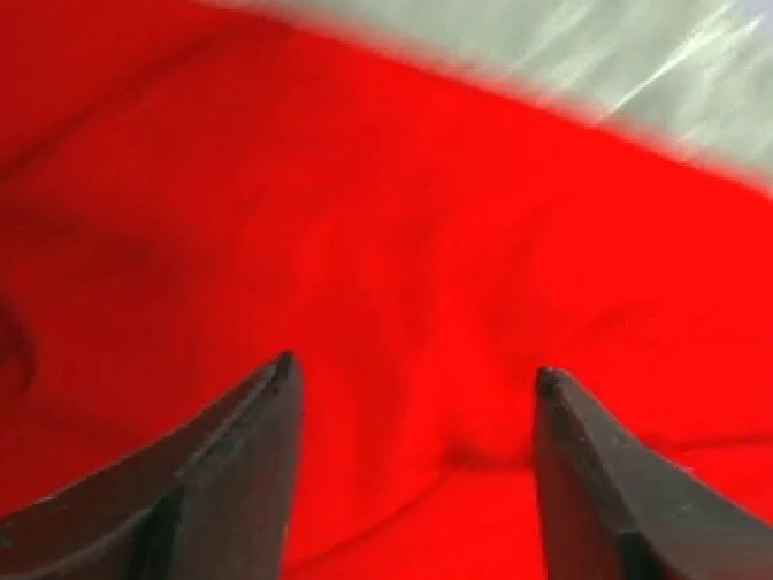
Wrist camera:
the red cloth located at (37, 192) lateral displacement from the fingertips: left by 9 centimetres
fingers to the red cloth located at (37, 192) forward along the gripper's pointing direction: 7 centimetres
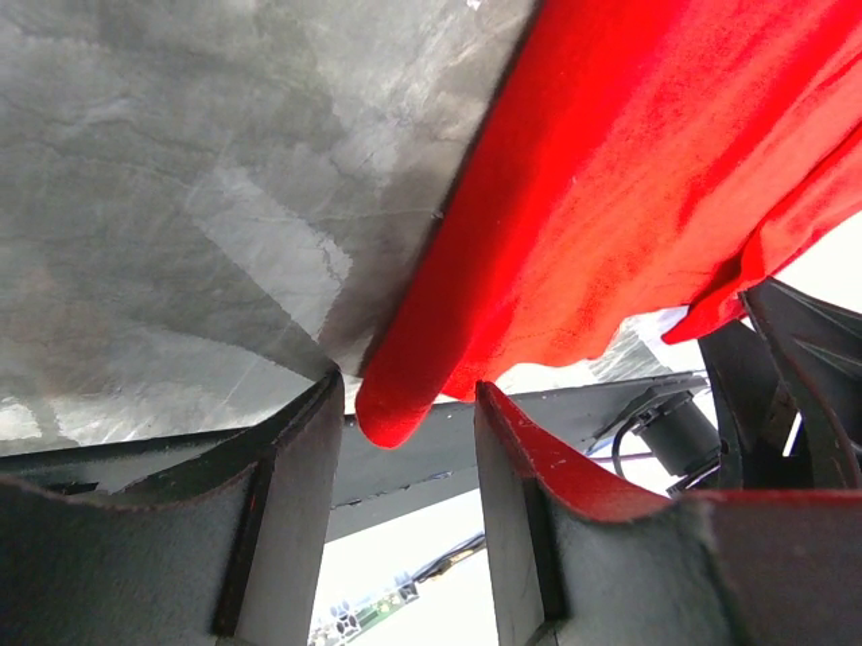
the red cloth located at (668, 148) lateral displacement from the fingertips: right by 7 centimetres
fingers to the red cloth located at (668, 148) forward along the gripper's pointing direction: 4 centimetres
